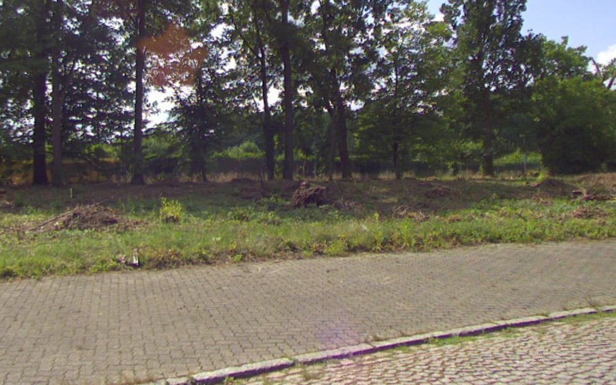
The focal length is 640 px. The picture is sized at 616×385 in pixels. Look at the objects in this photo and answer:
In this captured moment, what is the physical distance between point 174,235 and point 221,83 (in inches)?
1425

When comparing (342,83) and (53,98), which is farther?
(342,83)

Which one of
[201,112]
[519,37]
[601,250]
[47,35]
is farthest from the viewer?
[519,37]

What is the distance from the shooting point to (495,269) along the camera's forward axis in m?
10.4

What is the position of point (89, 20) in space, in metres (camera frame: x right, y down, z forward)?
(-14.23, -10.82, 39.86)

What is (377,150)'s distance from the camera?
56.0m

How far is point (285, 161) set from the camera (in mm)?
49962

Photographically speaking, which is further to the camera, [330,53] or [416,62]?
[416,62]

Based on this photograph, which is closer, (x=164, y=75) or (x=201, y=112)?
(x=164, y=75)

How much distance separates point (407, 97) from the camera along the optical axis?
54.5 metres

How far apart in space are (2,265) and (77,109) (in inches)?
1192

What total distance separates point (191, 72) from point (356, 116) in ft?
67.1

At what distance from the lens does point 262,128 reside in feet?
165

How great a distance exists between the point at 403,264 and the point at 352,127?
46.9 meters

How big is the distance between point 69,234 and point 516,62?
65147 millimetres

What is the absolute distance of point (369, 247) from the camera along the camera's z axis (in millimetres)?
12373

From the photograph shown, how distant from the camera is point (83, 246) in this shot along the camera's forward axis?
1050 centimetres

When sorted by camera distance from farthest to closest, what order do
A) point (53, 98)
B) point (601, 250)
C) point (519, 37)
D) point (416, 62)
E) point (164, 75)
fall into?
point (519, 37) > point (416, 62) > point (164, 75) > point (53, 98) > point (601, 250)

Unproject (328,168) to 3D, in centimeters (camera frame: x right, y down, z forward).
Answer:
(159, -198, 5444)

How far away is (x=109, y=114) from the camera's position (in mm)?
38355

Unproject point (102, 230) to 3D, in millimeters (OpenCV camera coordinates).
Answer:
(-4153, 759, 12591)

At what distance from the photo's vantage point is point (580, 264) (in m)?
11.1

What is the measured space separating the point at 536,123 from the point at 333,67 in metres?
24.3
